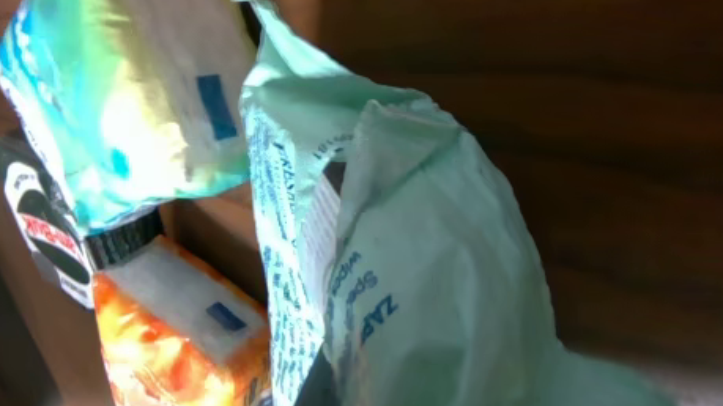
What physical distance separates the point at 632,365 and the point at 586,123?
0.040 metres

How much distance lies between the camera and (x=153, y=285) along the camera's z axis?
0.142m

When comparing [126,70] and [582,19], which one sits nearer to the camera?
[582,19]

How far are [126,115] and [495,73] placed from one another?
0.062m

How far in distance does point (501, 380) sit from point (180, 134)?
64 mm

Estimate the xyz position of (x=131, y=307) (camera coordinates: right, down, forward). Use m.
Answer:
(-0.062, 0.028, 0.139)

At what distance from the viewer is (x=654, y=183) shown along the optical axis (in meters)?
0.067

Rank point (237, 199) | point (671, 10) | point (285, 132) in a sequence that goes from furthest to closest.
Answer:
1. point (237, 199)
2. point (285, 132)
3. point (671, 10)

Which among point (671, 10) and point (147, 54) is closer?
point (671, 10)

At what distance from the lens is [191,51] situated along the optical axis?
0.090m

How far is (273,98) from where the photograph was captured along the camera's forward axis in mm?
81

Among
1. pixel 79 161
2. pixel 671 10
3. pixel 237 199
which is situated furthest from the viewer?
pixel 237 199

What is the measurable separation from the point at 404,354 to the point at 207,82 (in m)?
0.059

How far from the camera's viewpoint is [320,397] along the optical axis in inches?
2.55

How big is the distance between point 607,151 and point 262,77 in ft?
0.176

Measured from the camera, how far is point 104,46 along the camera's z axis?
0.086 metres

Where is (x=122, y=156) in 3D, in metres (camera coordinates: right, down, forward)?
(-0.043, -0.008, 0.093)

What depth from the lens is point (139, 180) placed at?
0.095 meters

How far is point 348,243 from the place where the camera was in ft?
0.225

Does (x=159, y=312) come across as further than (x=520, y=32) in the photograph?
Yes

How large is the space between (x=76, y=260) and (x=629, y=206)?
17.0 centimetres

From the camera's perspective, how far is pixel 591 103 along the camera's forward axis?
0.224 ft

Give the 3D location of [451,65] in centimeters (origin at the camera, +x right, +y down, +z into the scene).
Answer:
(1.4, -2.2, 7.9)
